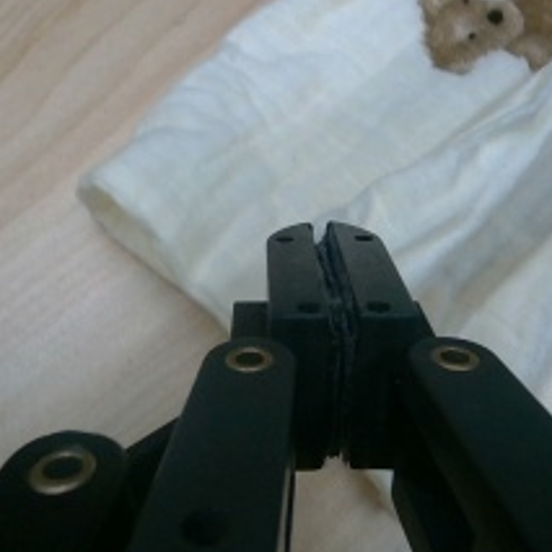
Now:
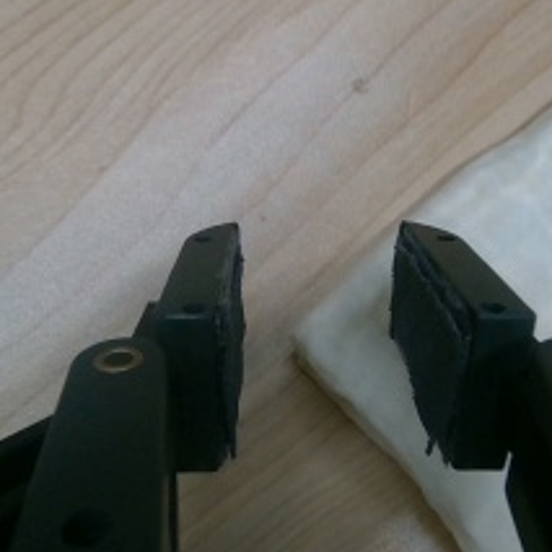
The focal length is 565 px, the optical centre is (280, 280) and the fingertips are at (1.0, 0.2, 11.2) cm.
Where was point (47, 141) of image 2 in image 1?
out of view
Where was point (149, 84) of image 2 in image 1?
[25, 30]
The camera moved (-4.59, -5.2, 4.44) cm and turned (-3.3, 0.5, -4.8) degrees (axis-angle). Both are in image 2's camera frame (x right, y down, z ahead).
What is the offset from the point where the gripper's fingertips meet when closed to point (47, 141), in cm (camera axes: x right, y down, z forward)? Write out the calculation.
Same point in image 1: out of view, so can't triangulate
Estimated depth ≈ 12.5 cm
Right of the camera = (x - centre x) · depth / focal length = (47 - 280) · 12.5 / 565 = -5.2 cm
Down from the camera = (y - centre y) · depth / focal length = (141 - 280) · 12.5 / 565 = -3.1 cm
Offset = (right, down, depth) - fingertips = (-5.2, -3.1, 12.5) - (1.0, 0.2, 11.2) = (-6.2, -3.3, 1.3) cm
Between the fingers? no
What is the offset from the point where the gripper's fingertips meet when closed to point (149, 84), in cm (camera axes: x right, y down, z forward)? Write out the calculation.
Same point in image 1: (25, 30)
Lens distortion: small
Without the rotation = (25, 30) rotated by (3.3, -0.5, 4.8) degrees = (35, -33)
Parallax in y = -33 - 84 = -117 px
Pixels from centre = -33 - 280 = -313 px
Depth = (focal length · move down - pixels from centre · move ahead) / parallax = (565 · (-5.2) - (-313) · 4.44) / (-117) = (-2938 - (-1389.72)) / (-117) = -1548.28 / (-117) = 13.2 cm
Right of the camera = (x - centre x) · depth / focal length = (149 - 280) · 13.2 / 565 = -3.1 cm
Down from the camera = (y - centre y) · depth / focal length = (84 - 280) · 13.2 / 565 = -4.6 cm
Offset = (right, down, depth) - fingertips = (-3.1, -4.6, 13.2) - (1.0, 0.2, 11.2) = (-4.1, -4.8, 2.0) cm
Between the fingers? no
